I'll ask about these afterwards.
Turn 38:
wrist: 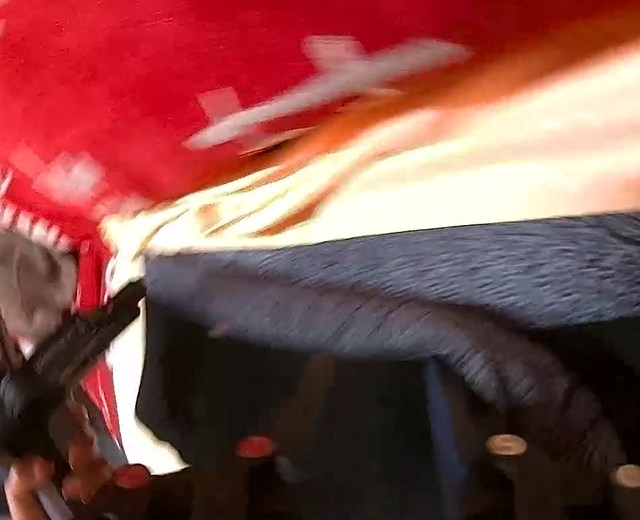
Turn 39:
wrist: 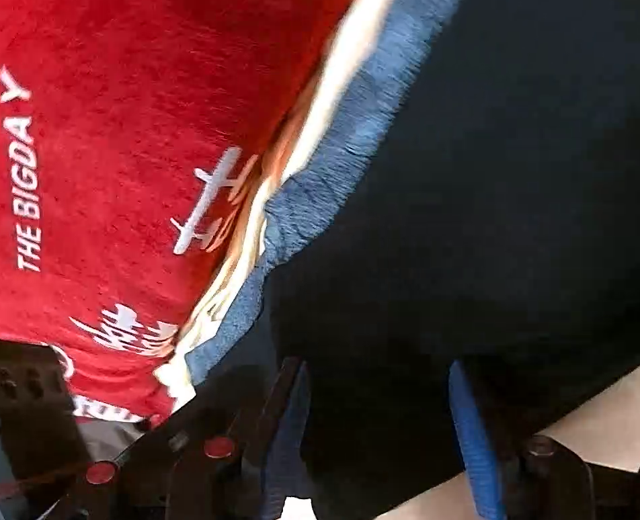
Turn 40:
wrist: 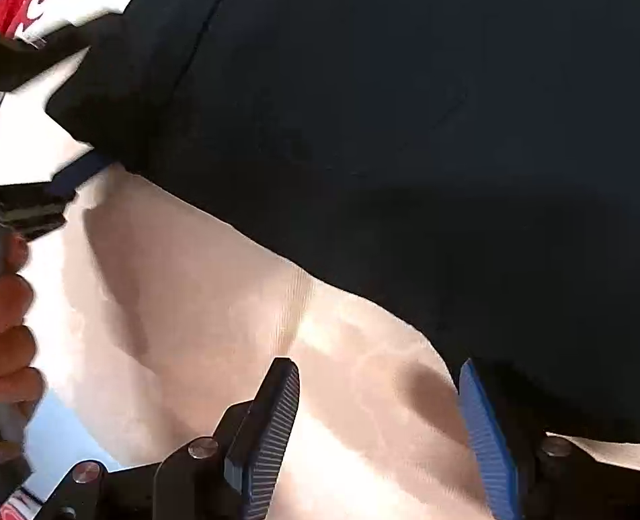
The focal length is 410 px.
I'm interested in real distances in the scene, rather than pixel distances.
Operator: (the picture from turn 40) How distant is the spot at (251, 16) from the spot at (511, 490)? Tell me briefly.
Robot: Somewhere around 23.1cm.
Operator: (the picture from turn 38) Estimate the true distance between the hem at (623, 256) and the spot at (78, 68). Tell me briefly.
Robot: Looks like 24.4cm.
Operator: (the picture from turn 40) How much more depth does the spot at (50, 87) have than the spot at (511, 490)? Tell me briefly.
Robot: by 26.4cm
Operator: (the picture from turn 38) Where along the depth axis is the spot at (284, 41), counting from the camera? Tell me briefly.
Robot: Maybe 13.5cm.
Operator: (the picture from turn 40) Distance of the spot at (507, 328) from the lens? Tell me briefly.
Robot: Somewhere near 13.7cm.
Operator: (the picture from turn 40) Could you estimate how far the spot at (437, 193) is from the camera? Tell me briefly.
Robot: Maybe 15.1cm.
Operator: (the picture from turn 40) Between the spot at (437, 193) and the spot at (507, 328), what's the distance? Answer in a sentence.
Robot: I get 5.7cm.
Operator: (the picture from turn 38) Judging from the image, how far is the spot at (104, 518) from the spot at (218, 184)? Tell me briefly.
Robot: Straight line: 27.1cm.
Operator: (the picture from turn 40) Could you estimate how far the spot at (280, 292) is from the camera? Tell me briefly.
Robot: Close to 21.4cm.
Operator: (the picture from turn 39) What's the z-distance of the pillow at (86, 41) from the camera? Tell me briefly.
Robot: Depth: 20.3cm.
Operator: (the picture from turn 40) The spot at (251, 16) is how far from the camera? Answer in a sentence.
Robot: I'd say 19.5cm.
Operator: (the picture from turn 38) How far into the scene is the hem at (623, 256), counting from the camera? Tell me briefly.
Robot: Around 9.9cm.
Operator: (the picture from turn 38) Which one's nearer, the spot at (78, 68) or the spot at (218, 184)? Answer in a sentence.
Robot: The spot at (78, 68) is closest.
